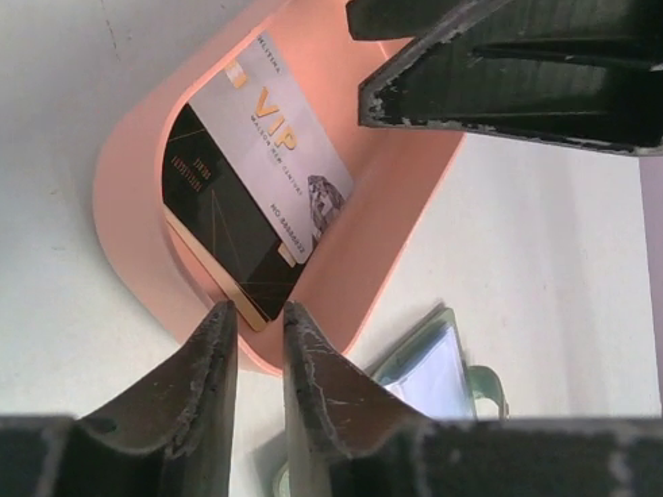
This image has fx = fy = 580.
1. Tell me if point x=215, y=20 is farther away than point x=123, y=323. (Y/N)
Y
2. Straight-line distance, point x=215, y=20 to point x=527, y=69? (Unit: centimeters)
12 cm
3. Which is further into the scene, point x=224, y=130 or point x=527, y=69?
point x=224, y=130
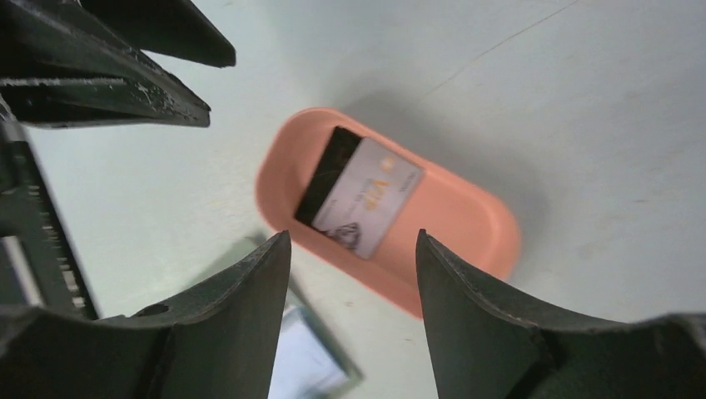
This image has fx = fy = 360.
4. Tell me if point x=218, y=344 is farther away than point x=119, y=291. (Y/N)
N
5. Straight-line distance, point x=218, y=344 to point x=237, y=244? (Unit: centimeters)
26 cm
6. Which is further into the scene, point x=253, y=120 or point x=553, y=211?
point x=253, y=120
